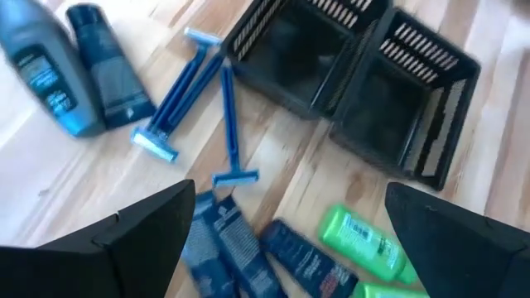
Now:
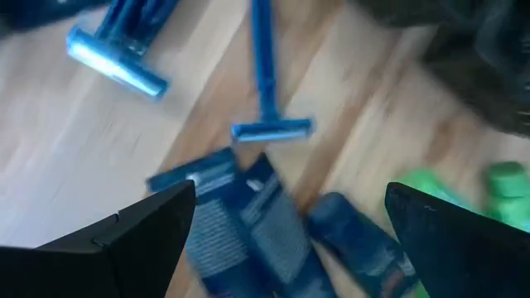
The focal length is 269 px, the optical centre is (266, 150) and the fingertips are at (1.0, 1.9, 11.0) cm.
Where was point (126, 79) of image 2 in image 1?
[156, 151]
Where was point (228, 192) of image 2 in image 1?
[207, 214]
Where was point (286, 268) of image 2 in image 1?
[243, 261]
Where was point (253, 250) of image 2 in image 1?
[221, 247]
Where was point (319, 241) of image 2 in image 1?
[268, 249]
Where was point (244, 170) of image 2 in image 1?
[218, 202]
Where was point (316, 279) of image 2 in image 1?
[264, 272]
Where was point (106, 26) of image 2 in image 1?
[150, 126]
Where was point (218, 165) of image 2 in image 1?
[204, 200]
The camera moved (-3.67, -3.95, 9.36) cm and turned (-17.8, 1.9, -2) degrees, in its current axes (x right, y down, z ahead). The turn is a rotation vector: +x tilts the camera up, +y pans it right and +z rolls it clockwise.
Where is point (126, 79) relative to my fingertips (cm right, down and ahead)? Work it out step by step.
Same point in image 1: (156, 151)
Lens distortion: small
With the camera's turn undone = (156, 151) rotated by (17.8, -1.9, 2) degrees = (141, 60)
Disparity in y = 60 − 79 = -19 px
Pixels from centre = 60 − 150 = -90 px
Depth = (focal length × move down − pixels from centre × move ahead) ÷ disparity = (269 × (-3.95) − (-90) × 9.36) ÷ (-19) = (-1062.55 − (-842.4)) ÷ (-19) = -220.15 ÷ (-19) = 11.6 cm
Right of the camera = (x − centre x) × depth ÷ focal length = (126 − 266) × 11.6 ÷ 269 = -6.0 cm
Down from the camera = (y − centre y) × depth ÷ focal length = (79 − 150) × 11.6 ÷ 269 = -3.1 cm
Offset = (right, down, depth) − fingertips = (-6.0, -3.1, 11.6) − (1.0, 1.9, 11.0) = (-7.0, -5.0, 0.6) cm
If I closed now, would that point be between the fingertips? no
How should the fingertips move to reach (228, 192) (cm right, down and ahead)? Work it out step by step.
Same point in image 1: (207, 214)
Lens distortion: small
With the camera's turn undone = (207, 214) rotated by (17.8, -1.9, 2) degrees = (198, 127)
Disparity in y = 127 − 192 = -65 px
Pixels from centre = 127 − 150 = -23 px
Depth = (focal length × move down − pixels from centre × move ahead) ÷ disparity = (269 × (-3.95) − (-23) × 9.36) ÷ (-65) = (-1062.55 − (-215.28)) ÷ (-65) = -847.27 ÷ (-65) = 13.0 cm
Right of the camera = (x − centre x) × depth ÷ focal length = (228 − 266) × 13.0 ÷ 269 = -1.8 cm
Down from the camera = (y − centre y) × depth ÷ focal length = (192 − 150) × 13.0 ÷ 269 = 2.0 cm
Offset = (right, down, depth) − fingertips = (-1.8, 2.0, 13.0) − (1.0, 1.9, 11.0) = (-2.8, 0.1, 2.0) cm
If I closed now, would that point be between the fingertips? no
